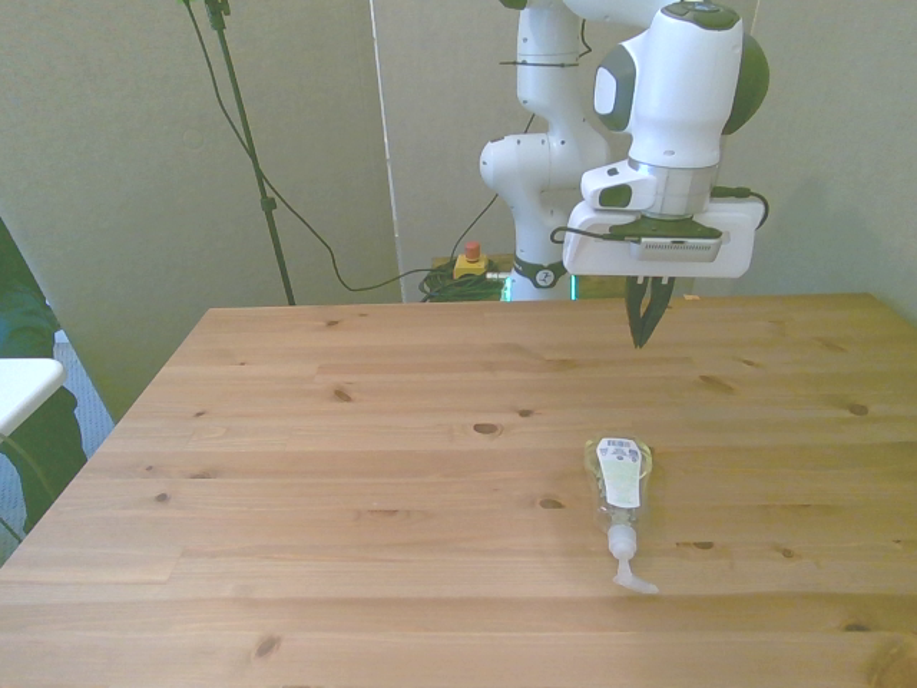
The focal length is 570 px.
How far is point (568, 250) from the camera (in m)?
0.61
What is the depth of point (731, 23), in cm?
48.3
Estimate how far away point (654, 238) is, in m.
0.60
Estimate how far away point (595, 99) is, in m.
0.62
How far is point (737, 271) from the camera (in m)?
0.61
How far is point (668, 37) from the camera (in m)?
0.49
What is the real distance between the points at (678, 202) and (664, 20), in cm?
15.9
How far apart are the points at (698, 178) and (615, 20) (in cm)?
31.6
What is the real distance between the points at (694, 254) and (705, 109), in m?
0.15
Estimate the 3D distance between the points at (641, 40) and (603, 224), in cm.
17.4
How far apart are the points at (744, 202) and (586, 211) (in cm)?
16.3
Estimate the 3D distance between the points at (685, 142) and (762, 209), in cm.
13.3
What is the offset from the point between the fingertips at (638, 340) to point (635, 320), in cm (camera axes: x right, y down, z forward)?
-1.2, -2.3, -2.7
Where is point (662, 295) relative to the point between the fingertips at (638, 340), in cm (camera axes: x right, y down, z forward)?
1.3, -5.0, -4.5
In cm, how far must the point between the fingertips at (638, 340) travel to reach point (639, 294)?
6.9
